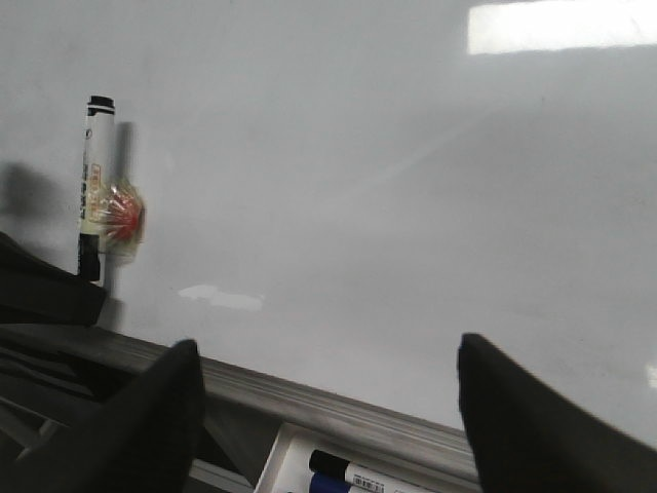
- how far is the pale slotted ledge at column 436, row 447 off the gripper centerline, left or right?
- Close to 5.1 centimeters to the right.
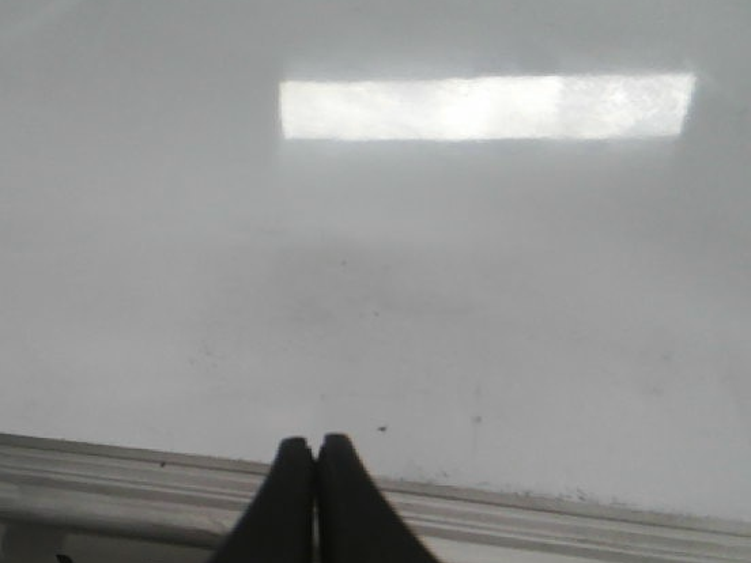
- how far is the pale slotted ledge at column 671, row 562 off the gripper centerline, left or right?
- Close to 8.4 centimeters to the right.
